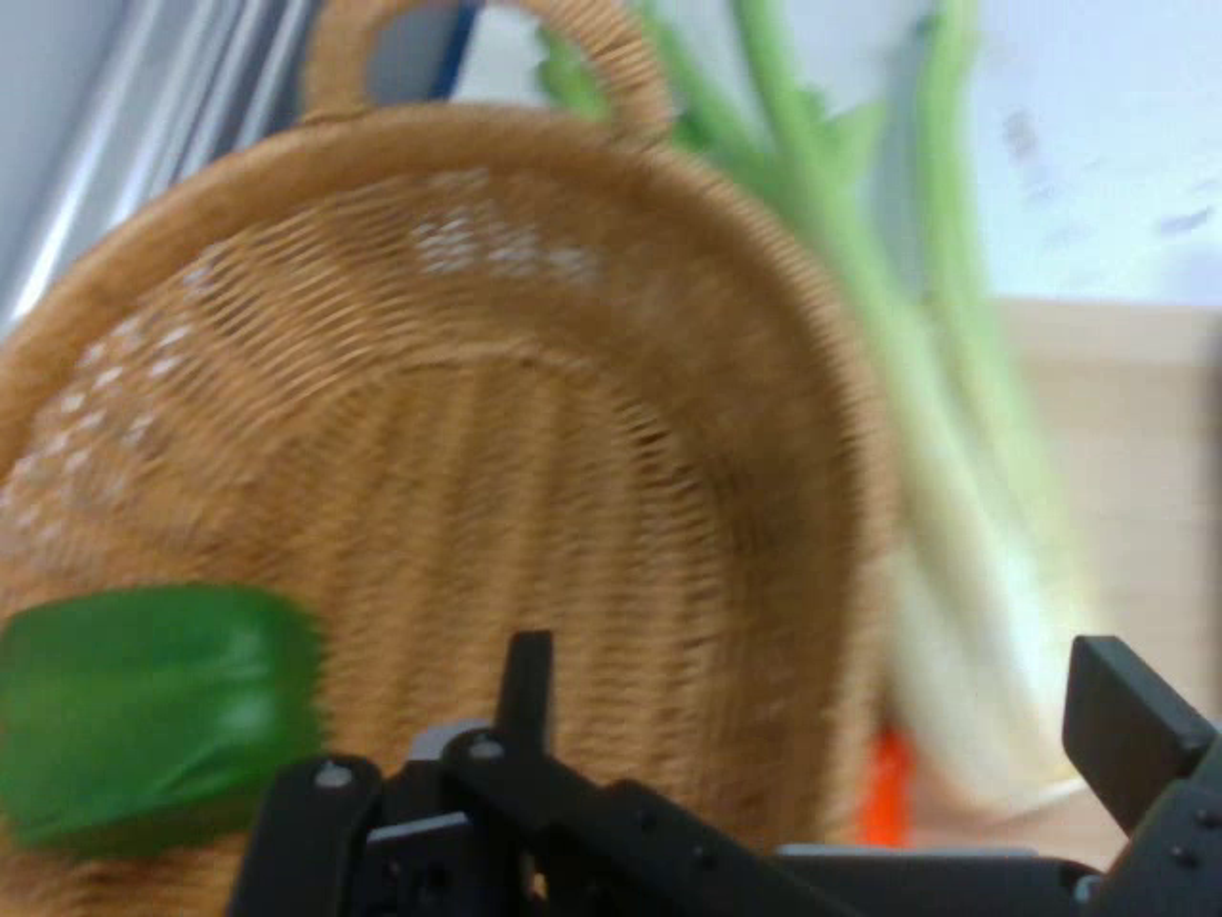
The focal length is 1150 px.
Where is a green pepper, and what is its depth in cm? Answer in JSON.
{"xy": [149, 715], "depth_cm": 29.6}
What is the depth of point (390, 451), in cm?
38.0
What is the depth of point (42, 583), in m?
0.355
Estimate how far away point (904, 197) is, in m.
0.384
